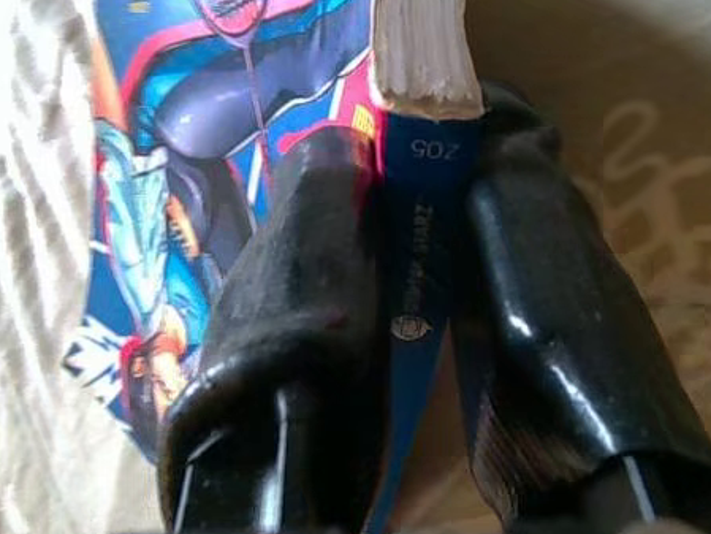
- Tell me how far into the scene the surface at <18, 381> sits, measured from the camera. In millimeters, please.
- Maybe 301 mm.
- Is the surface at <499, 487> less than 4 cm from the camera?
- Nope
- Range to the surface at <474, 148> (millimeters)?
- 71 mm.
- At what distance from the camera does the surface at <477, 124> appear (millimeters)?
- I'd estimate 70 mm.
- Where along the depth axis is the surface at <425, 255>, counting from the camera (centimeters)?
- 7.9 cm or so.
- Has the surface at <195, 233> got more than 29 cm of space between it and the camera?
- Nope
